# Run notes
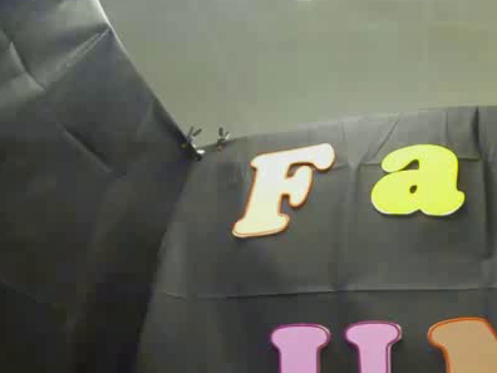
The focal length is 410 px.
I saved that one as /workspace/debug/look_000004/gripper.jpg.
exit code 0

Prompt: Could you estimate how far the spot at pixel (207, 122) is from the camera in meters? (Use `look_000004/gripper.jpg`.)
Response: 3.048 m

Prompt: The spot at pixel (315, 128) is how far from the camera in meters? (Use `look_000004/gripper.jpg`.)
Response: 1.238 m

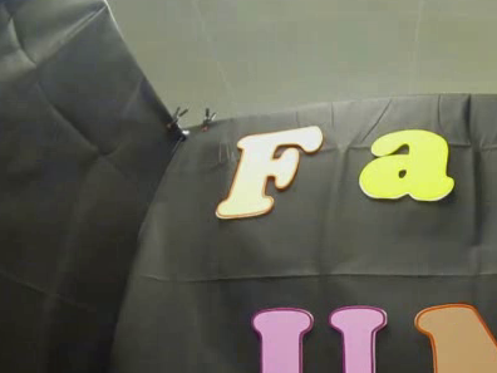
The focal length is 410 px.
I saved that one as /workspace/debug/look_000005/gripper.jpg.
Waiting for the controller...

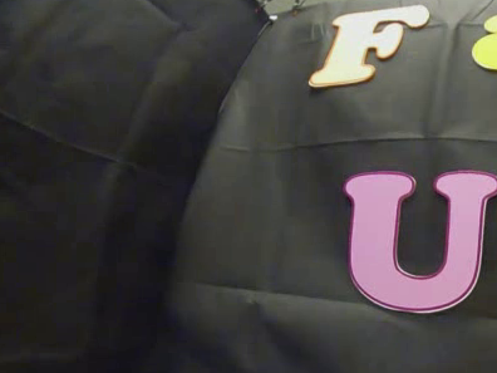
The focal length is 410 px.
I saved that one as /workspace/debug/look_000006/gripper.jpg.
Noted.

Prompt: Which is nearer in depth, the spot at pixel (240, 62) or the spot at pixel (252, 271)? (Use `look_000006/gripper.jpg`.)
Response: The spot at pixel (252, 271)

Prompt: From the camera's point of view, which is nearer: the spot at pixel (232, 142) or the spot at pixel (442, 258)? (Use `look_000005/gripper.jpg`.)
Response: The spot at pixel (442, 258)

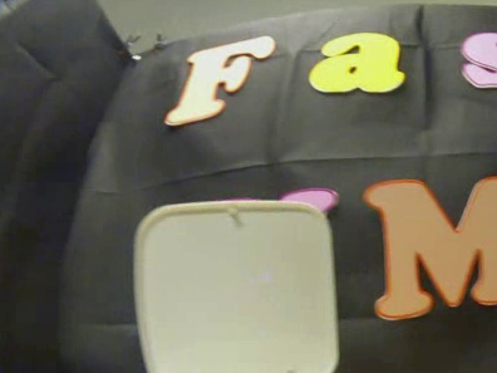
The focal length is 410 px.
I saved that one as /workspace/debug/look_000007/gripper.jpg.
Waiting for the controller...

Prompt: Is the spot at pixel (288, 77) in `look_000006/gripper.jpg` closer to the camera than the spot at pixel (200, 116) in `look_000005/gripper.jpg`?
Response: Yes

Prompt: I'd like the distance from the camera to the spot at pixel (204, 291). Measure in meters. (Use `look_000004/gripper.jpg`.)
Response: 0.990 m

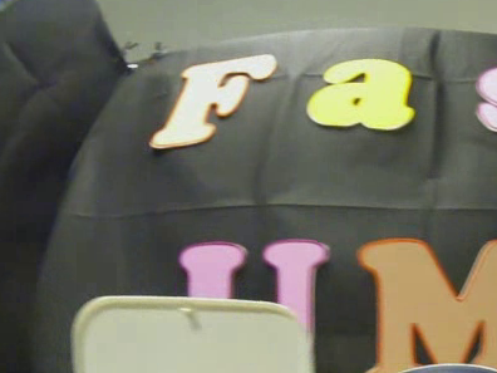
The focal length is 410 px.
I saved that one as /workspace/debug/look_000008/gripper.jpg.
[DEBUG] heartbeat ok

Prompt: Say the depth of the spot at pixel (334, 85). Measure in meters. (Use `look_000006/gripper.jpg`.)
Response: 0.908 m

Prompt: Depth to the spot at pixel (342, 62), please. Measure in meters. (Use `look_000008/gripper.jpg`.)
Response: 0.939 m

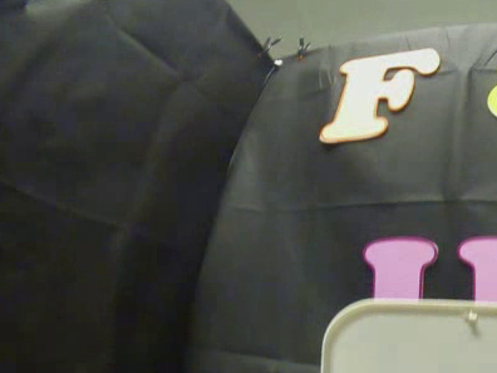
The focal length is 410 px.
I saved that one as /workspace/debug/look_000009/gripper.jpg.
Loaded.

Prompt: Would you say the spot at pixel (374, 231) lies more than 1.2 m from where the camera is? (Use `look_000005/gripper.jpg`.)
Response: No

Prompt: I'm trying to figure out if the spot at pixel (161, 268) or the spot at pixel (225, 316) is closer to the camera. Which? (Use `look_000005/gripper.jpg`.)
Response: The spot at pixel (225, 316)

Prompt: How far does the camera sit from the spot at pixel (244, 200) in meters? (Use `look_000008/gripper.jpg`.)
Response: 0.791 m

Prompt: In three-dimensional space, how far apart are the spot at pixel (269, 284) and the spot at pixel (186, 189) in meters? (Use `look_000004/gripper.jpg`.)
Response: 0.516 m

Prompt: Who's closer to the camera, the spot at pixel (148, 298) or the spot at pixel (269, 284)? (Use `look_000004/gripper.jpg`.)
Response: The spot at pixel (269, 284)

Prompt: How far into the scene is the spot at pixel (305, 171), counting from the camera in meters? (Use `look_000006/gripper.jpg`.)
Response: 0.847 m

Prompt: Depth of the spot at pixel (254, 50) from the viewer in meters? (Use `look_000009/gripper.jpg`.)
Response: 1.085 m

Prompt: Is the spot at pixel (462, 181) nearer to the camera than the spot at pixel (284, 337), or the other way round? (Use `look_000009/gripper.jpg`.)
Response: The spot at pixel (462, 181)

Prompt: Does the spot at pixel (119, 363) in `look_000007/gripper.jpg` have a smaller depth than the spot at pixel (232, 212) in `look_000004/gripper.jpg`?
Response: Yes

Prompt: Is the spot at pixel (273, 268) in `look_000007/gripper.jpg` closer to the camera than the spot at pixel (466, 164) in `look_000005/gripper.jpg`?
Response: Yes

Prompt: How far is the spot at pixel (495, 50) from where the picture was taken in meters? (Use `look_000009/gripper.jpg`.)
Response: 0.786 m

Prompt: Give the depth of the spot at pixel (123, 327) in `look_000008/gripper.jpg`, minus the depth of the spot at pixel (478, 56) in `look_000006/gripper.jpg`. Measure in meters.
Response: -0.460 m

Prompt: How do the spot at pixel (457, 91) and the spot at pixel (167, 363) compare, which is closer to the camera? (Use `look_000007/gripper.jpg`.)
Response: The spot at pixel (167, 363)

